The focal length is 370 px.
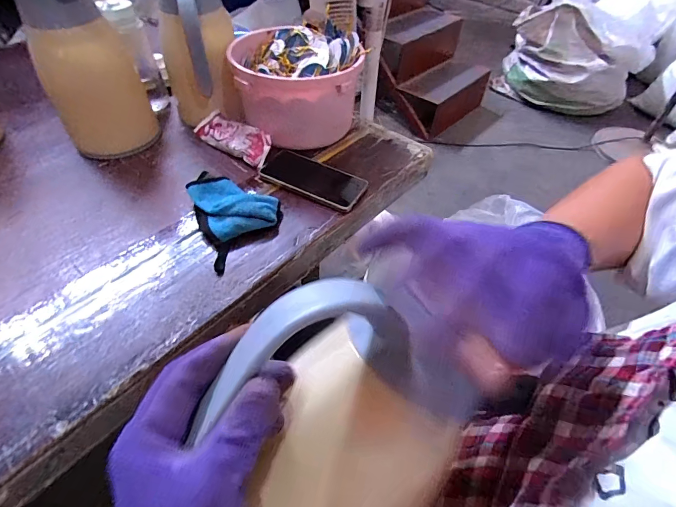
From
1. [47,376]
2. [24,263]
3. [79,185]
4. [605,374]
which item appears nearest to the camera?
[605,374]

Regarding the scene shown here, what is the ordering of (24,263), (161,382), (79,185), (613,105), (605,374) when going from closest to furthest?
(161,382), (605,374), (24,263), (79,185), (613,105)

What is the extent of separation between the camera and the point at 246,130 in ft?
2.07

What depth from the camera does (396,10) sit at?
89.60 inches

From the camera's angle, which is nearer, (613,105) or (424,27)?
(424,27)

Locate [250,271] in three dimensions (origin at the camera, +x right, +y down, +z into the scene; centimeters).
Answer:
(-11.2, 2.3, 46.9)

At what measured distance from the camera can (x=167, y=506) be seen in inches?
7.21

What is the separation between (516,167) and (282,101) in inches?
67.77

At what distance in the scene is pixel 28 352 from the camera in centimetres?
38.5

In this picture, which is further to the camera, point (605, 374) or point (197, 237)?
point (197, 237)

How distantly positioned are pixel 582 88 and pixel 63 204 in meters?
2.55

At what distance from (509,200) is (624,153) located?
179.8 cm

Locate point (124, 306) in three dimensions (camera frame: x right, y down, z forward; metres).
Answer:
(-0.248, 0.062, 0.426)

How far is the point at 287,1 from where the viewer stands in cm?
202.5

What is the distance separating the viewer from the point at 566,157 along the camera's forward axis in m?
1.95

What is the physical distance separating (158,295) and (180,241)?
86mm

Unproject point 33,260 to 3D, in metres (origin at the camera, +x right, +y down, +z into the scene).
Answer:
(-0.391, 0.009, 0.469)

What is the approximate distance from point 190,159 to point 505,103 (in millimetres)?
2301

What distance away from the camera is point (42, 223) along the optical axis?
514 mm

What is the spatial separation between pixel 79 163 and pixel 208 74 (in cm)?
26.1

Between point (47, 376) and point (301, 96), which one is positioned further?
point (301, 96)

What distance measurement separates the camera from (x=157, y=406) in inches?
7.57

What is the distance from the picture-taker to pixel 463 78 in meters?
2.04
